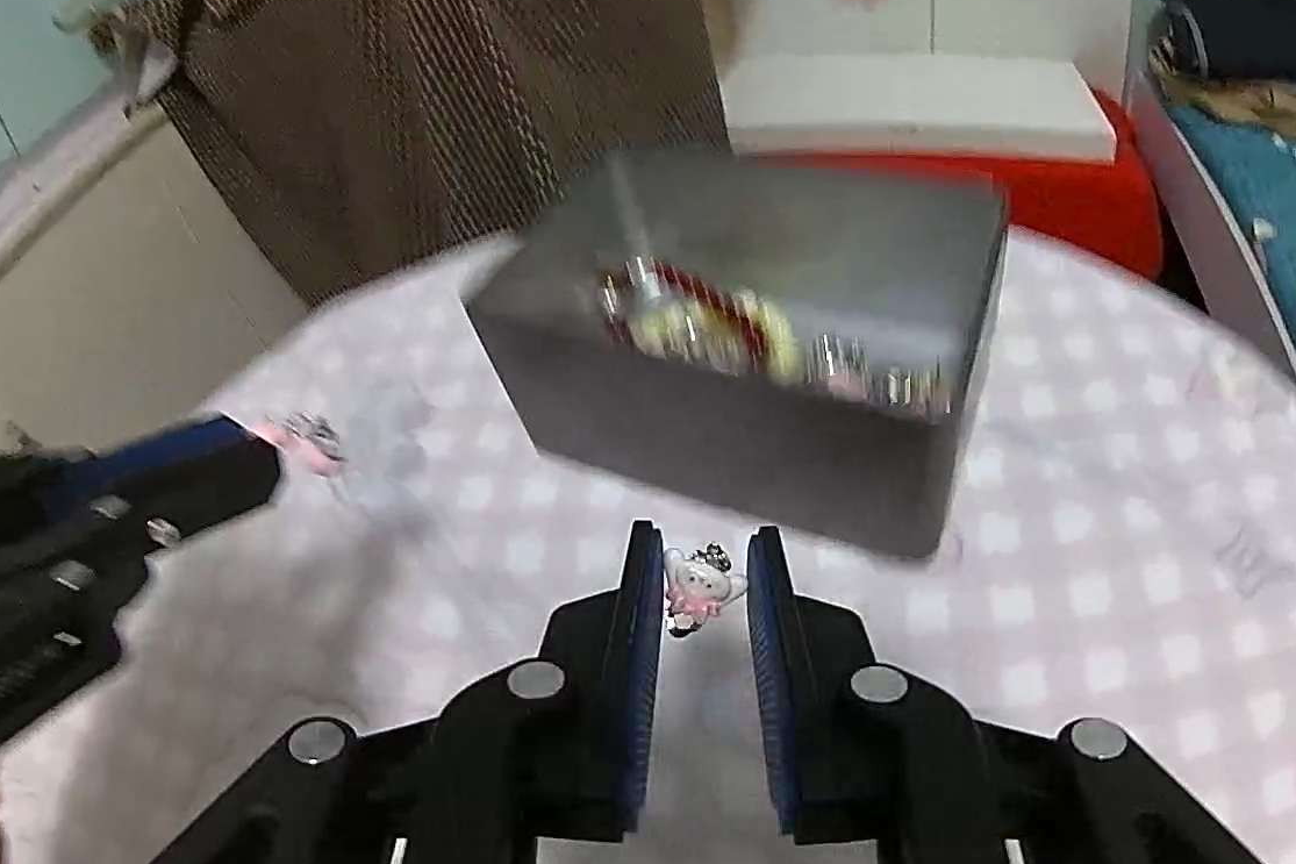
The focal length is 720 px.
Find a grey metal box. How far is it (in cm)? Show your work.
Location: (892, 263)
Endpoints: (685, 494), (765, 162)
Apparent size = √((765 - 685)² + (494 - 162)²) = 342 px
Real size ≈ 11.1 cm
Distance from the camera = focal length × real size / apparent size = 720 × 11.1 / 342 = 23.4 cm
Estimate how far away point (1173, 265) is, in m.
1.036
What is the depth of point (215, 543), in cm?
23.8
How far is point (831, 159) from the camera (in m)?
1.023
